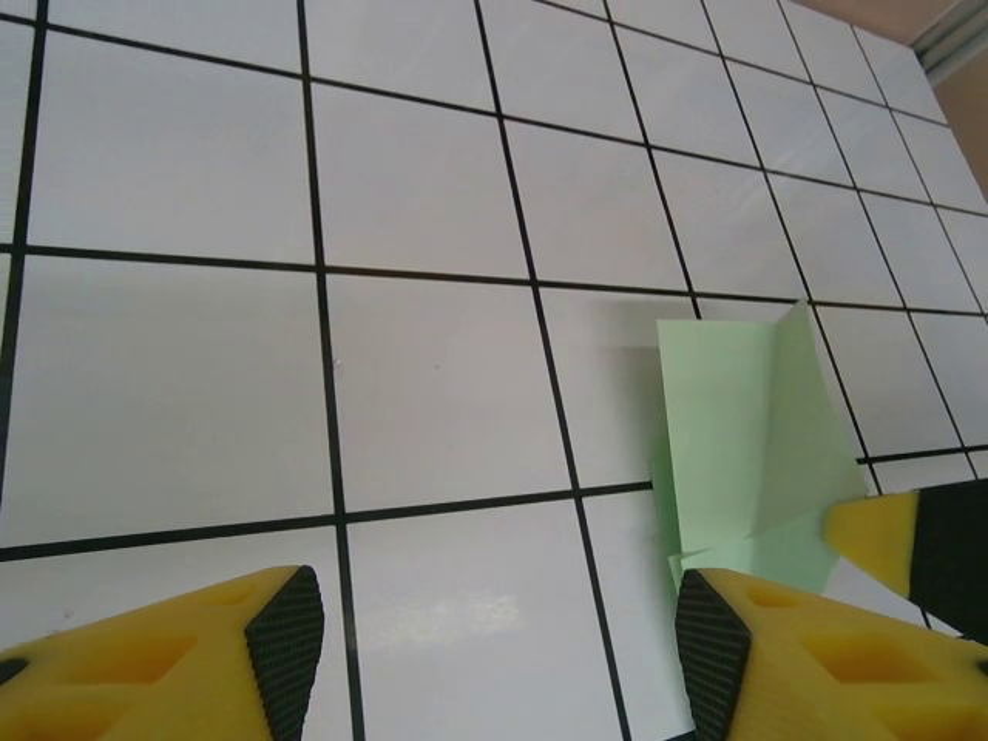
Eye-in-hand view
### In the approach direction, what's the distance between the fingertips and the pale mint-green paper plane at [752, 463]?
Roughly 15.3 centimetres

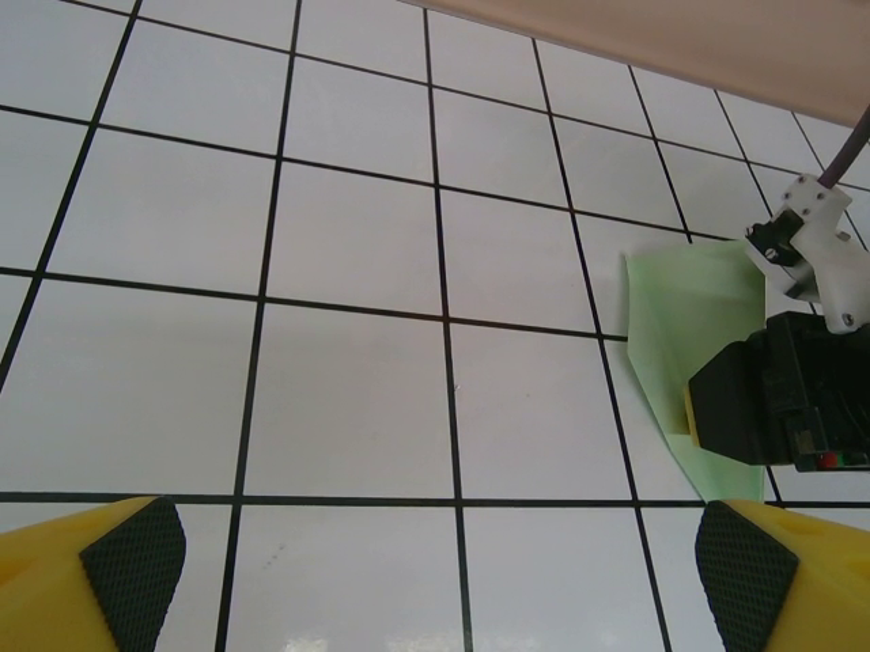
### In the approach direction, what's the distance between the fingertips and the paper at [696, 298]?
Roughly 27.5 centimetres

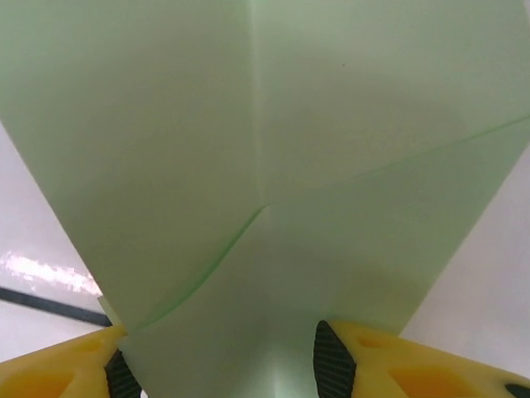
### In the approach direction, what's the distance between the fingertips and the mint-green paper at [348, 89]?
Roughly 3.0 centimetres

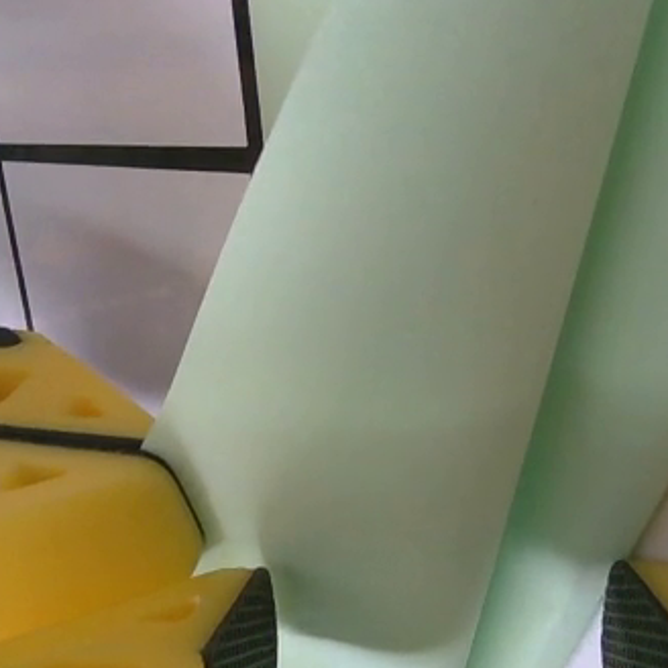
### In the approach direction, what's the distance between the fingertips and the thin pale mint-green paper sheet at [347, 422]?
Roughly 0.5 centimetres

